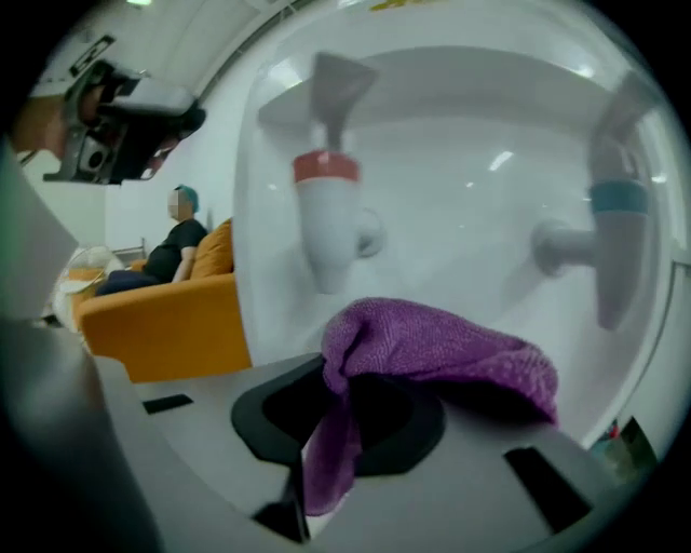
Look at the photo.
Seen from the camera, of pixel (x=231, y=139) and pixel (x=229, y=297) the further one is pixel (x=231, y=139).
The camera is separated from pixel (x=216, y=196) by 0.850 m.
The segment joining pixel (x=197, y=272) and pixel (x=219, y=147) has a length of 1.007 m.
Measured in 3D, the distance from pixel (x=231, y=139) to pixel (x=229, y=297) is 1.051 m.
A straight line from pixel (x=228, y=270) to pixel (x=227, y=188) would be 0.599 m long.
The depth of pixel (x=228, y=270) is 0.553 m.
